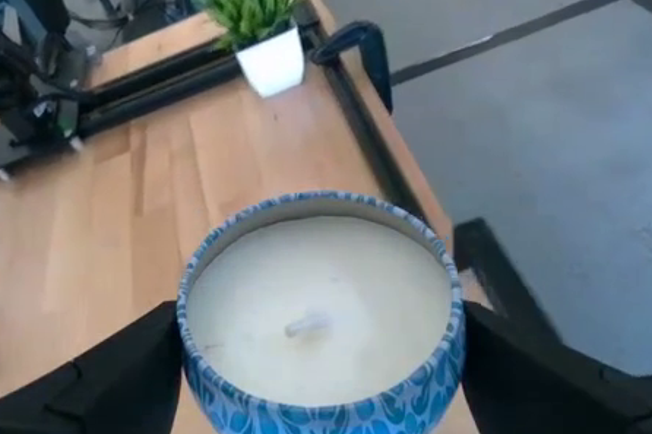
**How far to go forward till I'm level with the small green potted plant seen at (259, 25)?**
41.2 cm forward.

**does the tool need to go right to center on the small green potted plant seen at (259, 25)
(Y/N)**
N.

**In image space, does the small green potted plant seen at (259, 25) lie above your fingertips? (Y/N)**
Y.

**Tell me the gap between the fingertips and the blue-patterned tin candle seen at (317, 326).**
Something like 1.2 cm.

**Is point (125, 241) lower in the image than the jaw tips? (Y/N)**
N.

